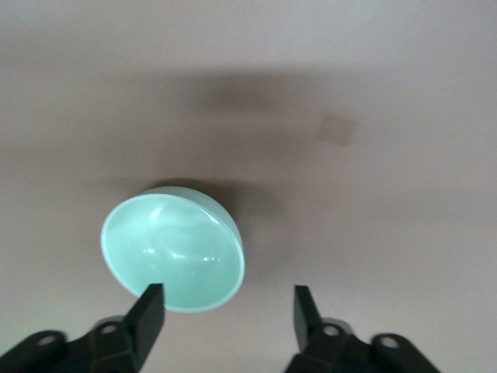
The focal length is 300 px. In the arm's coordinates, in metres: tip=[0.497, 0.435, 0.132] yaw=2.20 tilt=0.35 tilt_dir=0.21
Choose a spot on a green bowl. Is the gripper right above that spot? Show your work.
Green bowl: pixel (172, 247)
Where the gripper would land: (257, 192)
Offset right in the image ≈ -0.082 m
Offset up in the image ≈ -0.055 m
Image right, in the arm's axes = (cos(yaw), sin(yaw)) = (cos(2.20), sin(2.20)) = (-0.589, 0.808)
Image up, in the arm's axes = (-sin(yaw), cos(yaw)) = (-0.808, -0.589)
Move = offset right × image right + offset up × image up = -0.082 × (-0.589, 0.808) + (-0.055) × (-0.808, -0.589) = (0.093, -0.034) m
New position = tip + move = (0.497, 0.435) + (0.093, -0.034) = (0.590, 0.401) m
Length of the move = √(0.093² + (-0.034)²) = 0.099 m
Lined up (within 0.02 m)? 0.099 ≥ 0.02, so no
